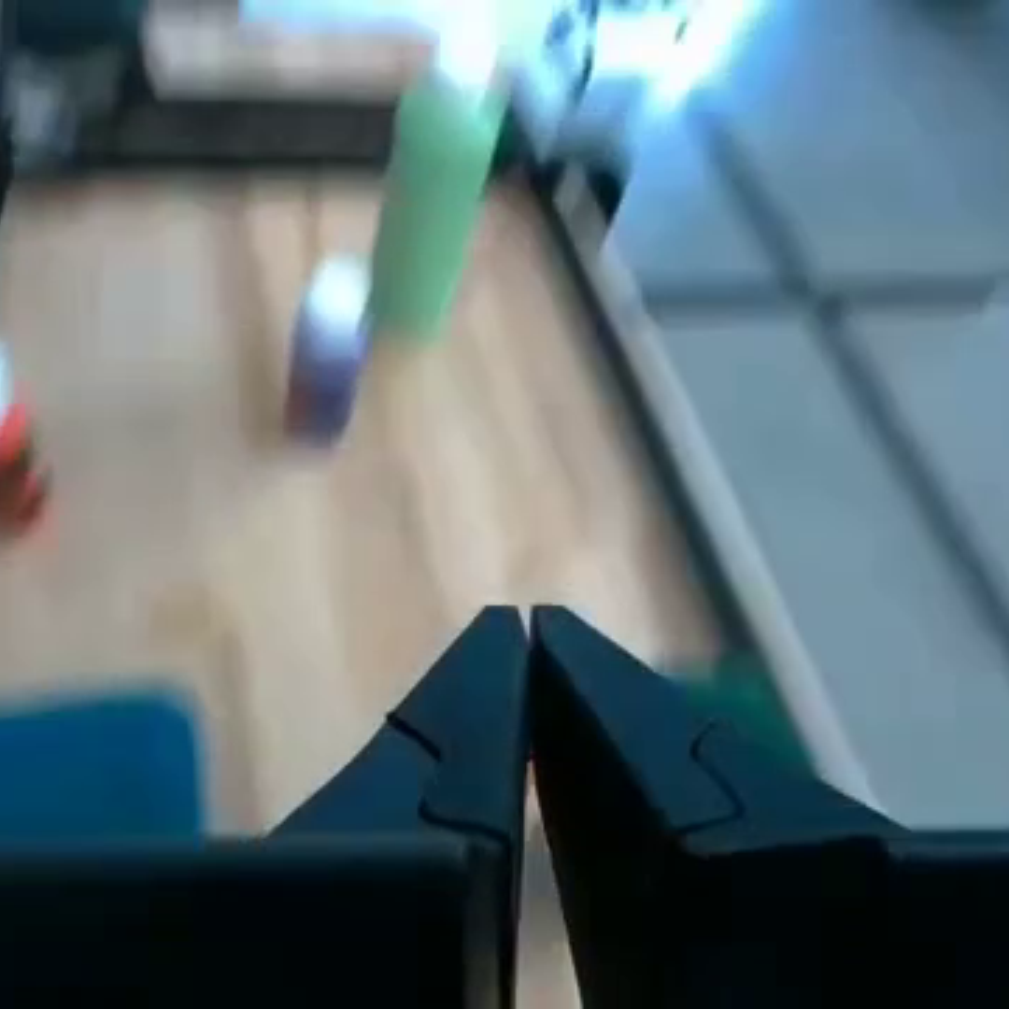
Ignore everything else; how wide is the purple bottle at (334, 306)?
~33 mm
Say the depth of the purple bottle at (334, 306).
~395 mm
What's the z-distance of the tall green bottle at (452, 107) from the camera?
~417 mm
